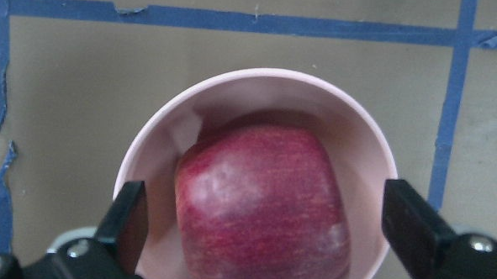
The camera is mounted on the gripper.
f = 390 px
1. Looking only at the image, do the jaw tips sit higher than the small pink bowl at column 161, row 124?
No.
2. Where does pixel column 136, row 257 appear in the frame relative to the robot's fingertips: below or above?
In the frame, pixel column 136, row 257 is below the robot's fingertips.
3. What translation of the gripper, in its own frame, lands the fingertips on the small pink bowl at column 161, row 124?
44 millimeters left, 24 millimeters up and 17 millimeters forward from the fingertips.
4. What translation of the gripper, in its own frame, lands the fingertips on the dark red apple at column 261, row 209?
1 millimeter left, 3 millimeters down and 8 millimeters back from the fingertips.
